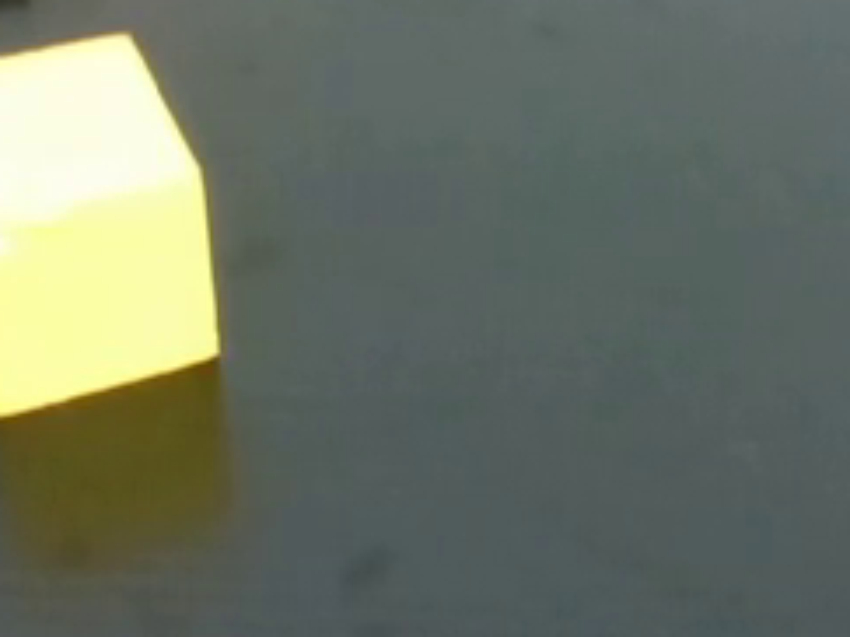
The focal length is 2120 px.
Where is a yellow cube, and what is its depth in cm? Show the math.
Location: (54, 173)
Opposite edges: (25, 54), (99, 388)
Apparent size = sqrt((99 - 25)**2 + (388 - 54)**2) = 342 px
True size ~ 5.0 cm
Distance = focal length * true size / apparent size = 2120 * 5.0 / 342 = 31.0 cm
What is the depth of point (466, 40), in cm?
38.9
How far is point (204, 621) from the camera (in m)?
0.284
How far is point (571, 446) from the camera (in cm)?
31.3
